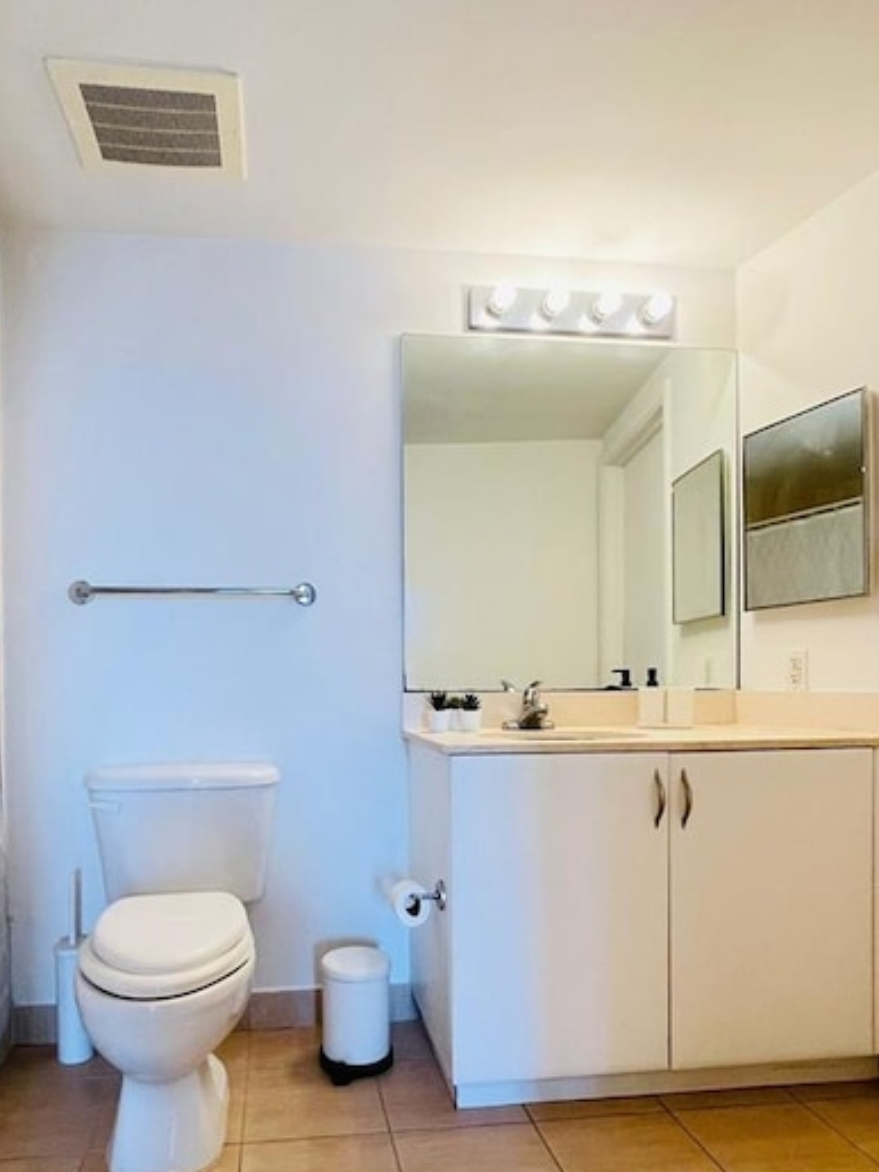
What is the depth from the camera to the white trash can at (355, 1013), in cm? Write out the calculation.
Edges: (353, 942), (354, 1081)
True size parallel to the image plane ≈ 34.2 cm
Apparent size = sqrt((354 - 353)^2 + (1081 - 942)^2) = 139 px
Focal length ≈ 800 px
Depth = focal length * true size / apparent size = 800 * 34.2 / 139 = 196.8 cm
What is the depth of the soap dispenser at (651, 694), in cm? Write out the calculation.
Edges: (655, 667), (650, 729)
True size parallel to the image plane ≈ 18.1 cm
Apparent size = sqrt((655 - 650)^2 + (729 - 667)^2) = 62 px
Depth = focal length * true size / apparent size = 800 * 18.1 / 62 = 233.5 cm
